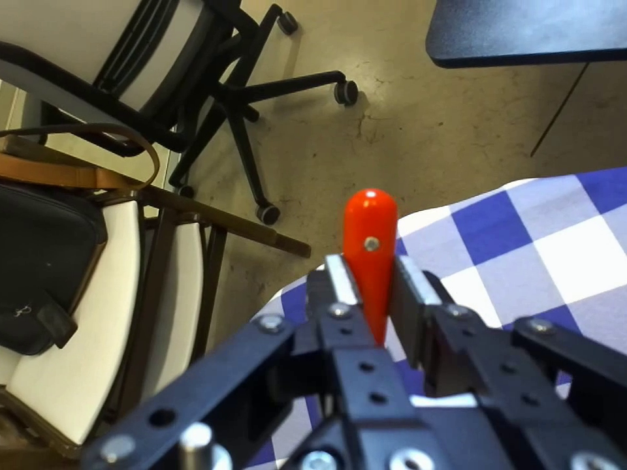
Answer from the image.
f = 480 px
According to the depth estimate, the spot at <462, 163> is 47.3 inches from the camera.
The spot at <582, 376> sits 4.4 inches from the camera.
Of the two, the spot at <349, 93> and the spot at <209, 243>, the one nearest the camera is the spot at <209, 243>.
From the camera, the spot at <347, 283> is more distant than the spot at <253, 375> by 1.9 inches.
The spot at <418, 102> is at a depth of 51.5 inches.
